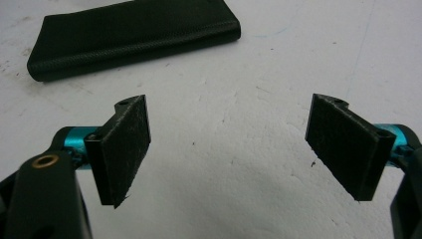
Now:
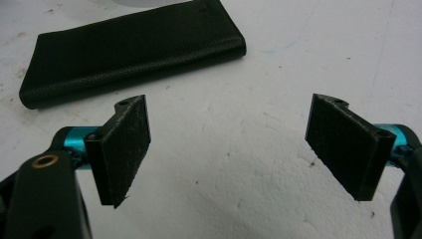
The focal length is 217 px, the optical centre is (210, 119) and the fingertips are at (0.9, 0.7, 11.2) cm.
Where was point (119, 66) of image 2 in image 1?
[123, 43]
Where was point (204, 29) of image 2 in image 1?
[202, 13]
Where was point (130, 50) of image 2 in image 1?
[133, 30]
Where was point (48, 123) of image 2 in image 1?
[53, 94]
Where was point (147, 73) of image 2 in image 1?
[149, 50]
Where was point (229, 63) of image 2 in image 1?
[225, 45]
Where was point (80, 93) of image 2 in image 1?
[84, 67]
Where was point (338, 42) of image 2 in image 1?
[326, 29]
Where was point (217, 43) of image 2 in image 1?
[214, 25]
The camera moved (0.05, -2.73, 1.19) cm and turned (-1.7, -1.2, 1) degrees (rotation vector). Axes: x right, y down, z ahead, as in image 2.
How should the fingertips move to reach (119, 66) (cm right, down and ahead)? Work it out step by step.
Match in image 1: (123, 43)
Lens distortion: small
Corrected for the turn = (123, 43) rotated by (1.7, 1.2, -1) degrees = (126, 38)
Disparity in y = 38 - 66 = -28 px
Pixels from centre = 38 - 119 = -81 px
Depth = (focal length · move down - pixels from centre · move ahead) / disparity = (217 · (-2.73) - (-81) · 1.19) / (-28) = (-592.41 - (-96.39)) / (-28) = -496.02 / (-28) = 17.7 cm
Right of the camera = (x - centre x) · depth / focal length = (119 - 210) · 17.7 / 217 = -7.4 cm
Down from the camera = (y - centre y) · depth / focal length = (66 - 119) · 17.7 / 217 = -4.3 cm
Offset = (right, down, depth) - fingertips = (-7.4, -4.3, 17.7) - (0.9, 0.7, 11.2) = (-8.3, -5.0, 6.5) cm
If I closed now, would that point be between the fingertips? no
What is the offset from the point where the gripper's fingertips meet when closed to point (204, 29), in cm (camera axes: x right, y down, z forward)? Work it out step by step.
Match in image 1: (202, 13)
Lens distortion: small
Corrected for the turn = (202, 13) rotated by (1.7, 1.2, -1) degrees = (205, 5)
Disparity in y = 5 - 29 = -24 px
Pixels from centre = 5 - 119 = -114 px
Depth = (focal length · move down - pixels from centre · move ahead) / disparity = (217 · (-2.73) - (-114) · 1.19) / (-24) = (-592.41 - (-135.66)) / (-24) = -456.75 / (-24) = 19.0 cm
Right of the camera = (x - centre x) · depth / focal length = (204 - 210) · 19.0 / 217 = -0.5 cm
Down from the camera = (y - centre y) · depth / focal length = (29 - 119) · 19.0 / 217 = -7.9 cm
Offset = (right, down, depth) - fingertips = (-0.5, -7.9, 19.0) - (0.9, 0.7, 11.2) = (-1.4, -8.6, 7.8) cm
If I closed now, would that point be between the fingertips? no
